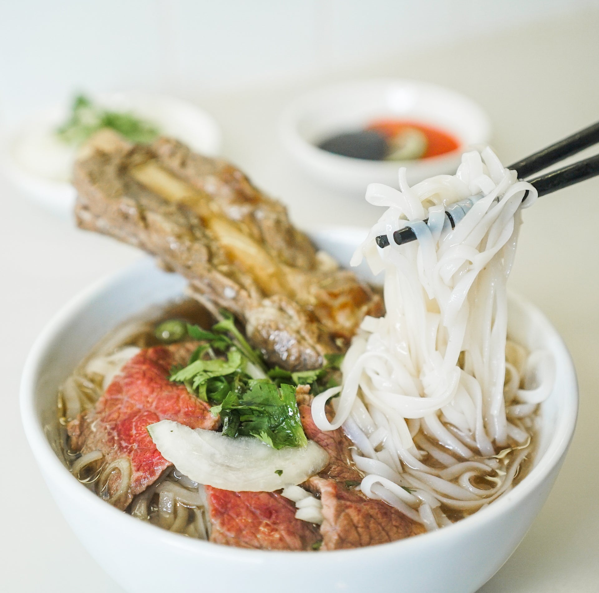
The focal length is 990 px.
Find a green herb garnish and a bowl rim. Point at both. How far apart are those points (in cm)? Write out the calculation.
Green herb garnish: at (240, 386), depth ≈ 34.5 cm
Bowl rim: at (212, 548), depth ≈ 27.1 cm
Difference across the image ≈ 3.8 cm
Depth difference = 34.5 - 27.1 = 7.4 cm
Total distance = √(difference across the image² + depth difference²) = √(3.8² + 7.4²) = 8.3 cm
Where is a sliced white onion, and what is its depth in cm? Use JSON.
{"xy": [236, 459], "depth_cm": 31.2}
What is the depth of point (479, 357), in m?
0.34
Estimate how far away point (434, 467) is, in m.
0.34
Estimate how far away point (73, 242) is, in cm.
51.6
